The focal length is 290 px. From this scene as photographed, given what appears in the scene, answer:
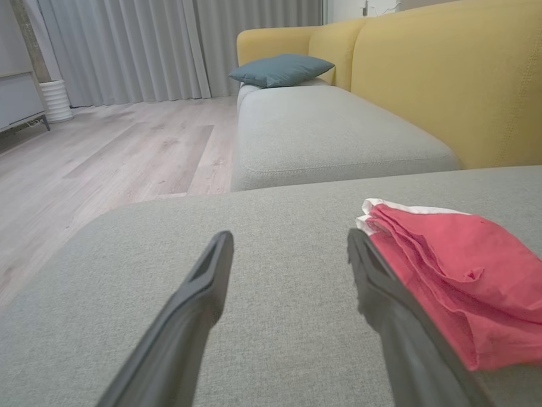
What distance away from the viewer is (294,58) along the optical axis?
5.820 ft

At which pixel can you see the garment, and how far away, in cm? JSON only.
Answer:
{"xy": [479, 279], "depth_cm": 16.9}

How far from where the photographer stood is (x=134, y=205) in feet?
1.634

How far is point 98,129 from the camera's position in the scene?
2.531 m

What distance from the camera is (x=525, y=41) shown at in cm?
53.7

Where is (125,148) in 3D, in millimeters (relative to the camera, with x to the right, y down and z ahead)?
(-967, -369, 2001)

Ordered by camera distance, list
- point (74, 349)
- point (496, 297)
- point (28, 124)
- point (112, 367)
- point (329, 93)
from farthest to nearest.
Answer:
point (28, 124), point (329, 93), point (74, 349), point (112, 367), point (496, 297)

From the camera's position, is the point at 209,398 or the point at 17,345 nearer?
the point at 209,398

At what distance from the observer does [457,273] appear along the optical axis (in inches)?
7.81

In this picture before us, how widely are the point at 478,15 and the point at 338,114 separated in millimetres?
421

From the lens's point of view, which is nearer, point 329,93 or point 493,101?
point 493,101

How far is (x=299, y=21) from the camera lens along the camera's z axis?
3.320 meters

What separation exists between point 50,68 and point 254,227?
3.956m

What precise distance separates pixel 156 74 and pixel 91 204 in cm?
268.1

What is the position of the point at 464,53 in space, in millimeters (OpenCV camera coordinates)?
(483, -375, 695)

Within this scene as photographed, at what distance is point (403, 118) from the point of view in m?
1.006

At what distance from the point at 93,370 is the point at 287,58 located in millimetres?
1874

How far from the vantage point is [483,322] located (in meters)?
0.156
